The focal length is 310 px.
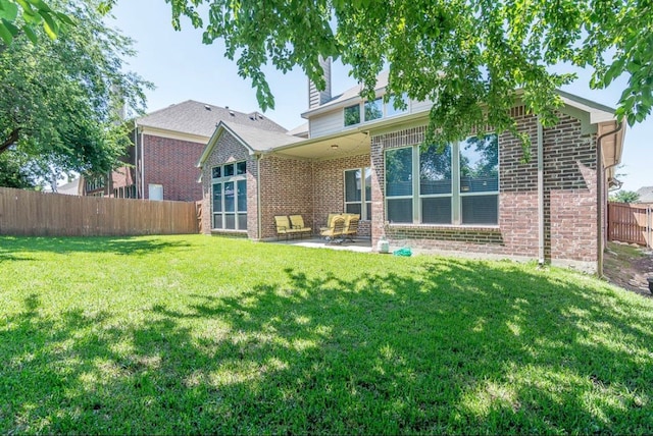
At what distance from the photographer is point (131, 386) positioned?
2.33 metres

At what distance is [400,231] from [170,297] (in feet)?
19.6

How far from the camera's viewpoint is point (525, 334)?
10.9 ft

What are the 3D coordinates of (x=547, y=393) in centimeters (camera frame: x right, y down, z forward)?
(162, 129, 230)

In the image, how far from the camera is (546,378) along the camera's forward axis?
2496 mm

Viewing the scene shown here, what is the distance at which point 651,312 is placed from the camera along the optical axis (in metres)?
4.16

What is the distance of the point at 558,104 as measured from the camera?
216 inches

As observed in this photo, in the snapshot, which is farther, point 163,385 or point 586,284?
point 586,284

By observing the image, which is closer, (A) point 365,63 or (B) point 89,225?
(A) point 365,63

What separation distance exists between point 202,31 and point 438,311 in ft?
16.2

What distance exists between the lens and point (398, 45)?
194 inches

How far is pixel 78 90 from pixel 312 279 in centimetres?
1375

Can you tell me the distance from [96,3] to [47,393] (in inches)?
662

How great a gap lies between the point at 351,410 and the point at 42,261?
7864 millimetres

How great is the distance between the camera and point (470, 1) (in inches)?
194

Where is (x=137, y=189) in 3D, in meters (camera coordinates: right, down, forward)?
(-11.25, -1.67, 18.66)

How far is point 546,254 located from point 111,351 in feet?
24.5

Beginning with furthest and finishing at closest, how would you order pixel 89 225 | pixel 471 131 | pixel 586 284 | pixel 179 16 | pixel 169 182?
pixel 169 182 > pixel 89 225 > pixel 471 131 > pixel 586 284 > pixel 179 16

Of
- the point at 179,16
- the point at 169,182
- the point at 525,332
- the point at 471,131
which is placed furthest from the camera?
the point at 169,182

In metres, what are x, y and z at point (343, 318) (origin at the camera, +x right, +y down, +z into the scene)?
(0.20, 1.21, 3.77)

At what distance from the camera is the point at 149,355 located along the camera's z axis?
282 cm

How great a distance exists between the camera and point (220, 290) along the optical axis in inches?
191

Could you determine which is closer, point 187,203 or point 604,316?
point 604,316
